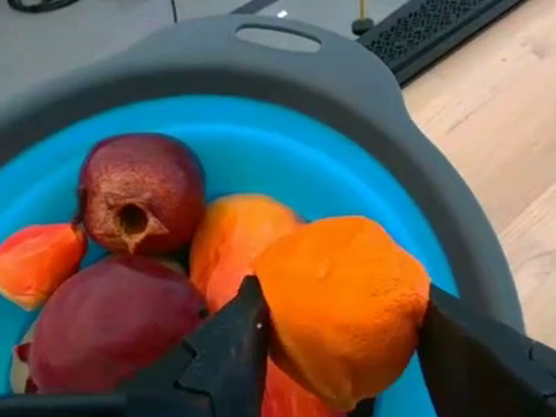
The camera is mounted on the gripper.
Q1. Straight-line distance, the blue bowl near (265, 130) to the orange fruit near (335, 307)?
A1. about 11cm

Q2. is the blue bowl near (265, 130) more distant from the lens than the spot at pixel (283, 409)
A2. yes

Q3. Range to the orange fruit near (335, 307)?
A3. about 9cm

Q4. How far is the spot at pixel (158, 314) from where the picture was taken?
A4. about 11cm

